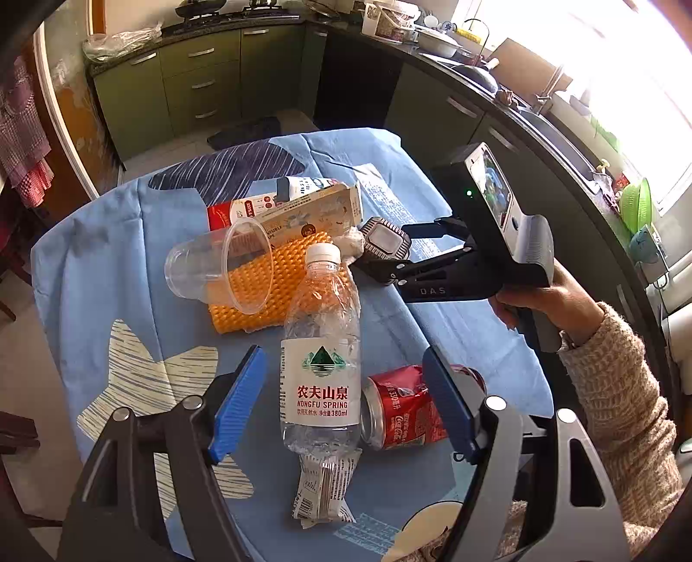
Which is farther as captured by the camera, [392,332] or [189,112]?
[189,112]

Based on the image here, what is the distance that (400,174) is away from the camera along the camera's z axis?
391 millimetres

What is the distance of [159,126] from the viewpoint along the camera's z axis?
1.108 metres

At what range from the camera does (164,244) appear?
0.268 meters

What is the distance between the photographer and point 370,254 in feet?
0.915

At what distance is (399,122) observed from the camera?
0.928 meters

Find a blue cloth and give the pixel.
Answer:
[87,268]

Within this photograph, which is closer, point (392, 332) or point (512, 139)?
point (392, 332)

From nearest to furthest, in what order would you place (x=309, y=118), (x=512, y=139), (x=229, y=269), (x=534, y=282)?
(x=534, y=282) → (x=229, y=269) → (x=512, y=139) → (x=309, y=118)

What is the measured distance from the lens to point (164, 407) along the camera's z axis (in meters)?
0.193

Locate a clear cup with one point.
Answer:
(221,270)

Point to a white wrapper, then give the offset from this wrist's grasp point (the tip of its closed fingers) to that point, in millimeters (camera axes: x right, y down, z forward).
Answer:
(325, 489), offset (-15, 129, 34)

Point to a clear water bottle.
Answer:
(322,359)

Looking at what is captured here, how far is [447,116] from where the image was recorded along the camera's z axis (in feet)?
2.389

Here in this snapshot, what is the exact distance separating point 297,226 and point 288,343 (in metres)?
0.119

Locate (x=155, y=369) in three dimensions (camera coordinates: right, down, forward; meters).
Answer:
(-0.188, 0.086, 0.207)

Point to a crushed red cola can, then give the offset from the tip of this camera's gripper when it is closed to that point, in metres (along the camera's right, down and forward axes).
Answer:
[402, 411], offset (0.044, 0.060, 0.047)

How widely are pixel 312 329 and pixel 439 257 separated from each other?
12.3 cm

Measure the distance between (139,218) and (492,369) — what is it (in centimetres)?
49.1

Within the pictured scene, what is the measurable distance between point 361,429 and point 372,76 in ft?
4.092

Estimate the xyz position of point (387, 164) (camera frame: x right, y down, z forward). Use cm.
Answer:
(7.0, -18.9, 39.1)

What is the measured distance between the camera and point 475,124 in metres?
0.656
